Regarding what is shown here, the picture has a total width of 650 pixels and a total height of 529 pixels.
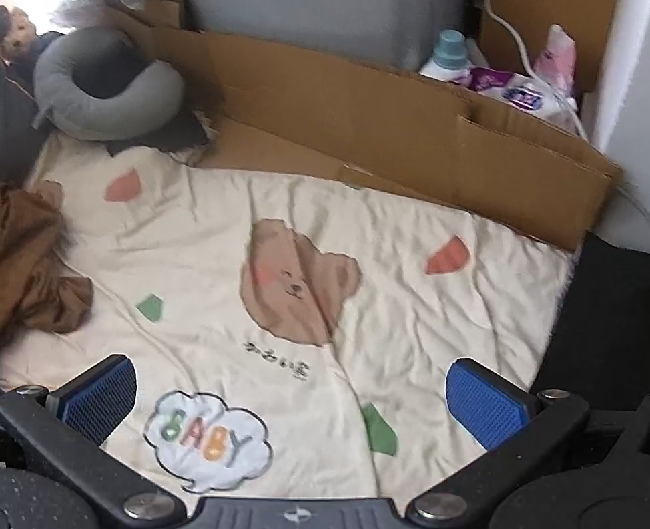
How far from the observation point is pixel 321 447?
600 millimetres

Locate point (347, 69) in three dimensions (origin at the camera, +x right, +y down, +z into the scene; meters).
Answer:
(0.037, -0.301, 0.724)

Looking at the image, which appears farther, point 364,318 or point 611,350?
point 364,318

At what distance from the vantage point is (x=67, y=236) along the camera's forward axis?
809mm

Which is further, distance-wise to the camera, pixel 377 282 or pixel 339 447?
pixel 377 282

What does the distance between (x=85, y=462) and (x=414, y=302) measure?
66.1 centimetres

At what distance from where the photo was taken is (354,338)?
684 mm

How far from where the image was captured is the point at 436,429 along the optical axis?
0.599 m

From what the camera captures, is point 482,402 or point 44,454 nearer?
point 44,454

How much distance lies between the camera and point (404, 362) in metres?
0.657

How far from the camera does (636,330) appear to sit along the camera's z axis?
0.530 meters

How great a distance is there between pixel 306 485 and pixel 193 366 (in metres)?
0.236

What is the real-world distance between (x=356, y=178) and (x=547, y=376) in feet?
1.581

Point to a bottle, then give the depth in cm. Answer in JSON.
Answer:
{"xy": [449, 56], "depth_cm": 70.5}

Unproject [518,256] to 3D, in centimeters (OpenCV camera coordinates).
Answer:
(29.3, -1.1, 70.7)

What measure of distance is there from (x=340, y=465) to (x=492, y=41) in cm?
76.3

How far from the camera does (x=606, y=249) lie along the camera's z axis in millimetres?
607

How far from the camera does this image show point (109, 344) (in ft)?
2.314

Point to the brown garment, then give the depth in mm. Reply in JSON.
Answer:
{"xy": [15, 270], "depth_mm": 711}
